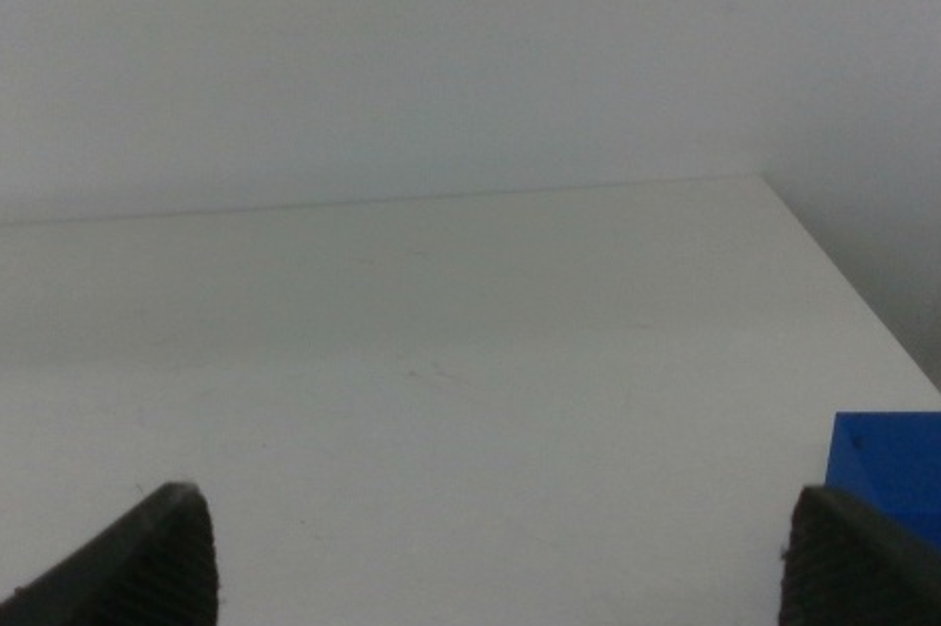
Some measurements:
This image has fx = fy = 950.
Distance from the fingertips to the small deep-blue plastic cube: 21.7 cm.
